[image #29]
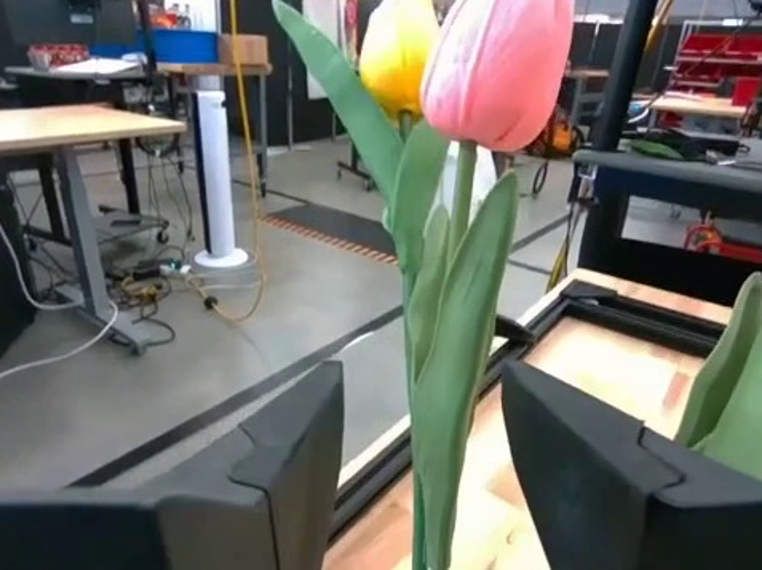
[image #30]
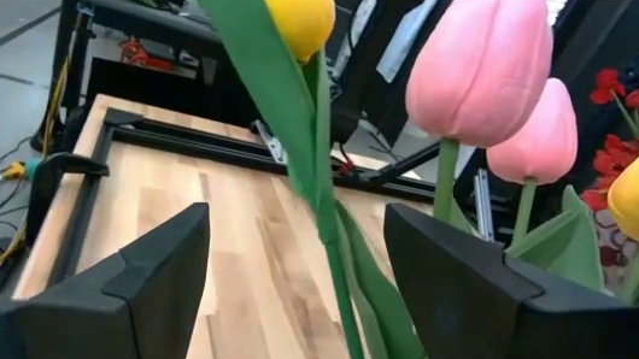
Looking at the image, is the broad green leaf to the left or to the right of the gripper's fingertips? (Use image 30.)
right

